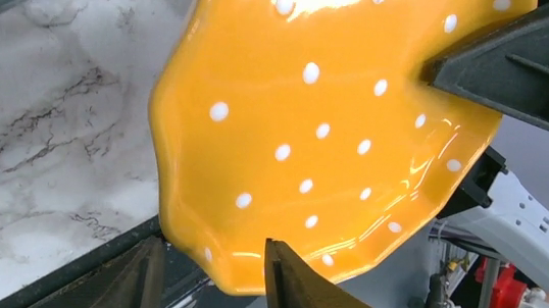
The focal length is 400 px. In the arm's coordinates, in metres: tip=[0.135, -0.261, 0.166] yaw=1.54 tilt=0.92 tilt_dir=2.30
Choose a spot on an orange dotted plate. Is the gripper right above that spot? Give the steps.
Orange dotted plate: at (302, 133)
Where the gripper would land: (189, 238)
Gap right in the image ≈ 0.056 m
Gap up in the image ≈ 0.038 m
Image right, in the arm's axes = (cos(yaw), sin(yaw)) = (cos(1.54), sin(1.54)) = (0.031, 1.000)
Image up, in the arm's axes = (-sin(yaw), cos(yaw)) = (-1.000, 0.031)
Move = gap right × image right + gap up × image up = 0.056 × (0.031, 1.000) + 0.038 × (-1.000, 0.031) = (-0.036, 0.057) m
Goal = tip + move = (0.135, -0.261) + (-0.036, 0.057) = (0.099, -0.204) m
Length of the move = √((-0.036)² + 0.057²) = 0.067 m
Lined up (within 0.02 m)? 0.067 ≥ 0.02, so no
